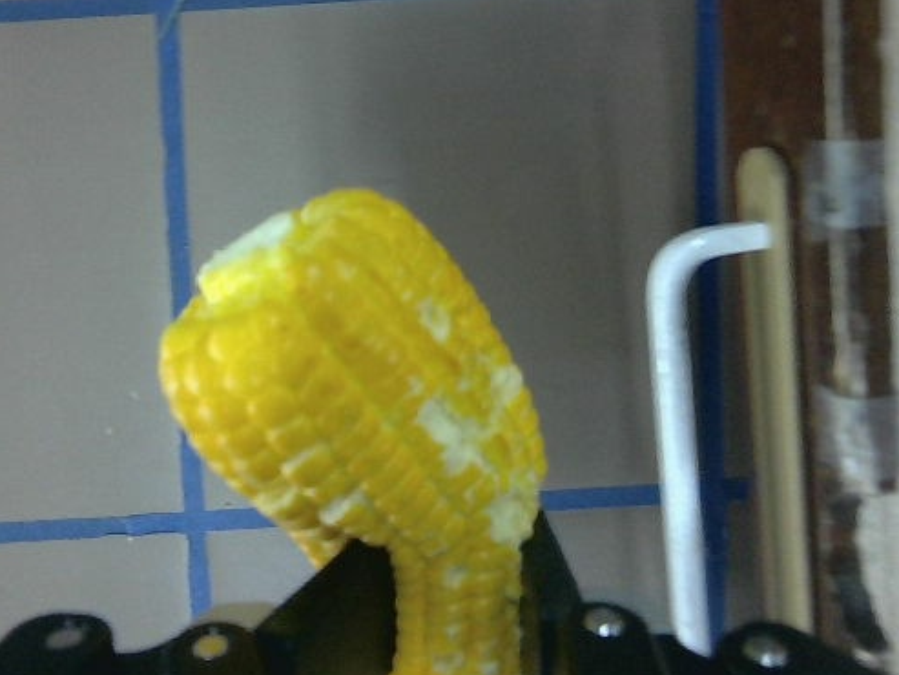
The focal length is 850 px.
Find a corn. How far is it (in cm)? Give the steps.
Location: (340, 374)
Edge pixels: (287, 530), (509, 358)
Size in the image = √((509 − 287)² + (530 − 358)²) = 281 px
True size ≈ 4.5 cm
Distance from the camera = focal length × true size / size in the image = 850 × 4.5 / 281 = 13.6 cm
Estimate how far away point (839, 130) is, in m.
0.202
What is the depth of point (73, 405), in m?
0.398
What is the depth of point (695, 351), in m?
0.389
